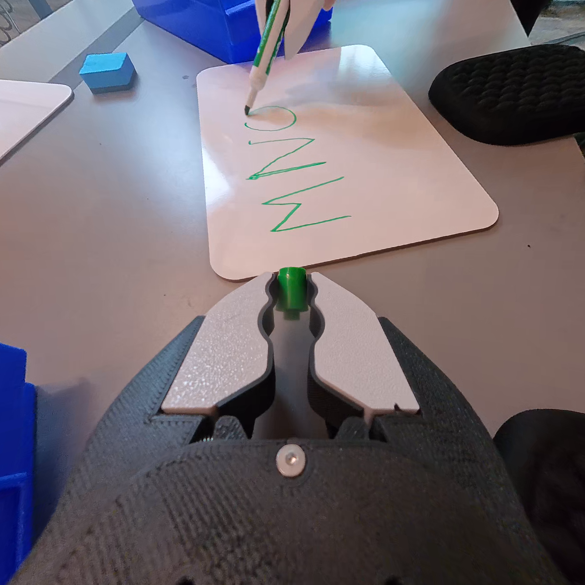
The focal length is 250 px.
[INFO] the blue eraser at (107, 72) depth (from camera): 28.9 centimetres
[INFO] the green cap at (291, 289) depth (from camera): 13.0 centimetres
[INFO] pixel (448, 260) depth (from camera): 17.9 centimetres
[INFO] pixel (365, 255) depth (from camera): 18.4 centimetres
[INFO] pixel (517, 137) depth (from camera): 22.3 centimetres
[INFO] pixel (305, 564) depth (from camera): 3.8 centimetres
